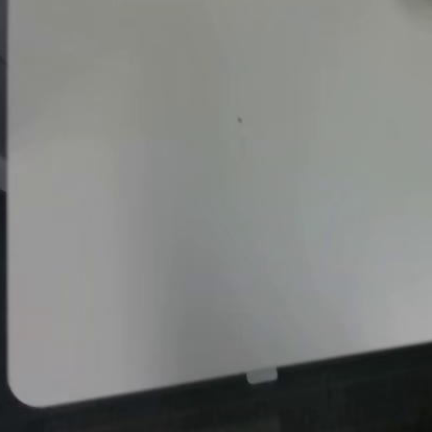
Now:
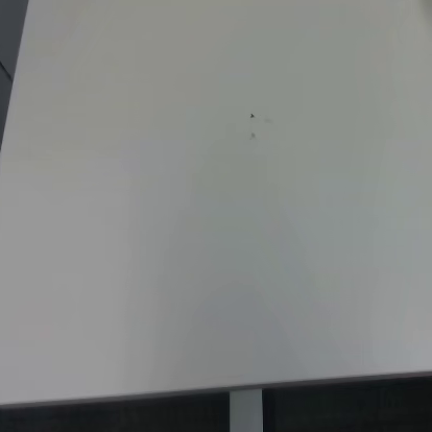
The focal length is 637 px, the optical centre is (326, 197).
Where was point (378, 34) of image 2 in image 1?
[354, 24]
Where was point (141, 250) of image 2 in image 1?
[157, 260]
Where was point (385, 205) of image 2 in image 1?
[371, 199]
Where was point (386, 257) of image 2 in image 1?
[375, 248]
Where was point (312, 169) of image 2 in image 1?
[303, 169]
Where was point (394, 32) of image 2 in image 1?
[370, 20]
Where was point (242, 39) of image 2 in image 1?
[224, 39]
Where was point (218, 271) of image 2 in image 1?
[228, 273]
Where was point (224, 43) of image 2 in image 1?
[207, 45]
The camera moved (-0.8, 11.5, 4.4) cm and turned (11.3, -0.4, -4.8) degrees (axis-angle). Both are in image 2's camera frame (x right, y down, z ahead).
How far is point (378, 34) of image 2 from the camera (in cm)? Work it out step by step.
Match in image 1: (354, 24)
Lens distortion: small
Without the rotation = (354, 24) rotated by (-11.3, 0.4, 4.8) degrees = (366, 156)
Parallax in y = 156 − 34 = 122 px
Pixels from centre = 156 − 197 = -41 px
Depth = (focal length × move down − pixels from centre × move ahead) ÷ parallax = (637 × 11.5 − (-41) × 4.4) ÷ 122 = (7325.5 − (-180.4)) ÷ 122 = 7505.9 ÷ 122 = 61.5 cm
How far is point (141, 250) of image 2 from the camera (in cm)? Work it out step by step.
Match in image 1: (157, 260)
Lens distortion: small
Without the rotation = (157, 260) rotated by (-11.3, 0.4, 4.8) degrees = (145, 376)
Parallax in y = 376 − 250 = 126 px
Pixels from centre = 376 − 197 = 179 px
Depth = (focal length × move down − pixels from centre × move ahead) ÷ parallax = (637 × 11.5 − 179 × 4.4) ÷ 126 = (7325.5 − 787.6) ÷ 126 = 6537.9 ÷ 126 = 51.9 cm
